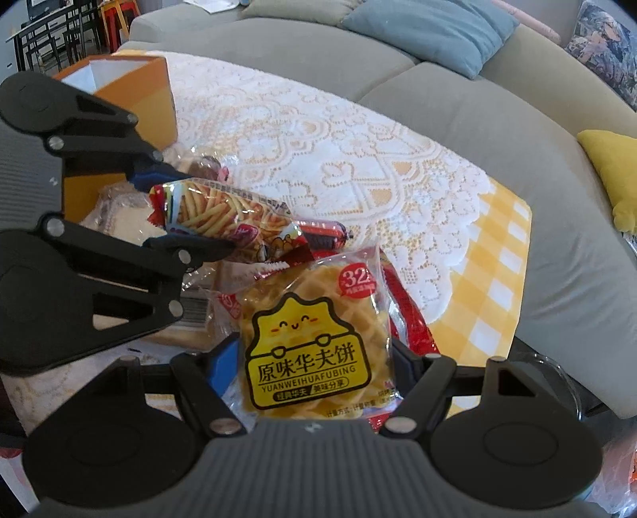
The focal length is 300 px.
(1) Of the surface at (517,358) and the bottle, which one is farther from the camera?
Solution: This image doesn't seem to have a bottle in it.
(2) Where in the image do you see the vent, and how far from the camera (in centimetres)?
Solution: I don't see any vent in this image.
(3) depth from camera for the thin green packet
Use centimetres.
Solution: I can't find the thin green packet in this picture.
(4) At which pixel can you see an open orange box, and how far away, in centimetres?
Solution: (135,87), 21.8 centimetres
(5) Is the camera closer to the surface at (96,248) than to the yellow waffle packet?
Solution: Yep
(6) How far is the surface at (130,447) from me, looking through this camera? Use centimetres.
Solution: 4.3 centimetres.
